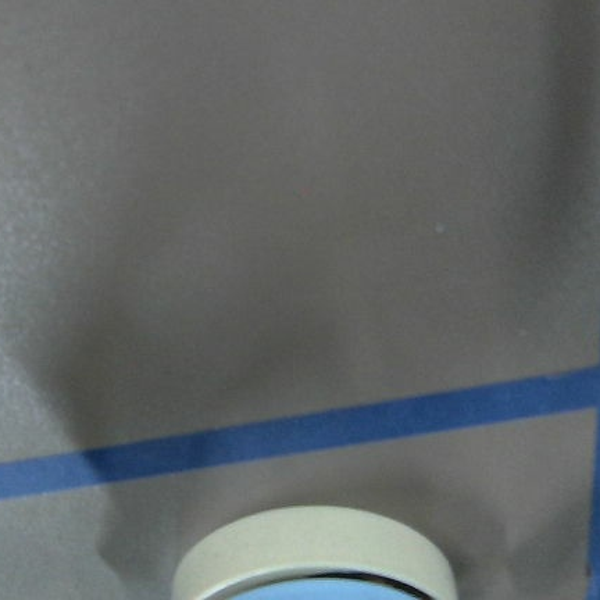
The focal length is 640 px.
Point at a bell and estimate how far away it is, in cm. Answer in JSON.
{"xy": [313, 567], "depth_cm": 13.4}
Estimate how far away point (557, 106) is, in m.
0.101
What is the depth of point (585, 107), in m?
0.101
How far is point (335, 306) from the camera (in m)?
0.122
